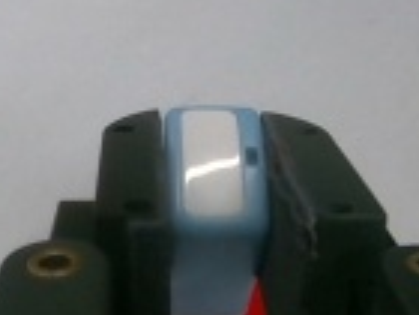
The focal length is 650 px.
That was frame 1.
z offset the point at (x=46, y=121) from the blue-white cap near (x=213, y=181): 10.7 centimeters
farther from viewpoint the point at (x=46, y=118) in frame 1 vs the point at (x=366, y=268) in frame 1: the point at (x=46, y=118) in frame 1
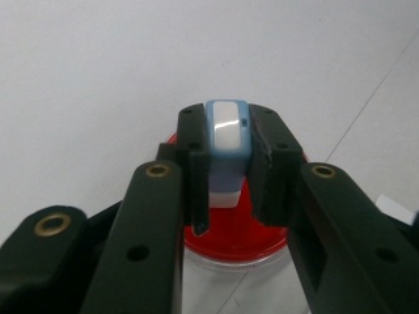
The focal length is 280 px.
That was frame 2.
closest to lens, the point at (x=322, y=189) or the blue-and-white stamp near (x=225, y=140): the point at (x=322, y=189)
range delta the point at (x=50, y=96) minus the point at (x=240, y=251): 5.7 centimeters
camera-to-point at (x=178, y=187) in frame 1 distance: 10.1 centimeters
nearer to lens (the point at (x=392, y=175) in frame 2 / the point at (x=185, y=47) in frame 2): the point at (x=392, y=175) in frame 2
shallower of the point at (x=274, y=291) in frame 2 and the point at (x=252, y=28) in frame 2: the point at (x=274, y=291) in frame 2
